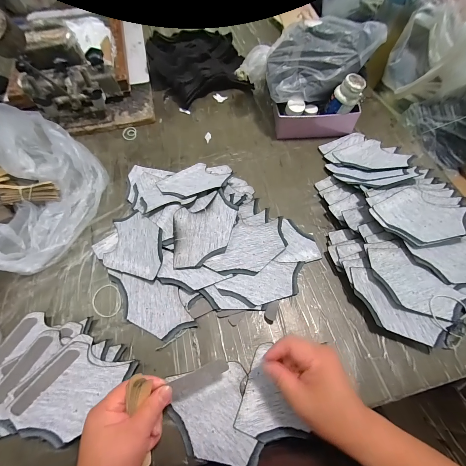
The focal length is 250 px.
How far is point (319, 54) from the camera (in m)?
0.433
